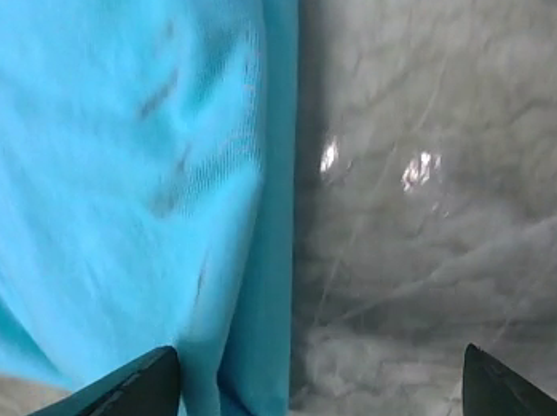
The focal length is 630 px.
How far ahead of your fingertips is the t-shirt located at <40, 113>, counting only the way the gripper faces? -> 4.2 centimetres
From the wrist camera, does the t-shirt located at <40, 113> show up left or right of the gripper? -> left
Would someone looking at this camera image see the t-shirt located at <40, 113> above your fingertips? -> yes
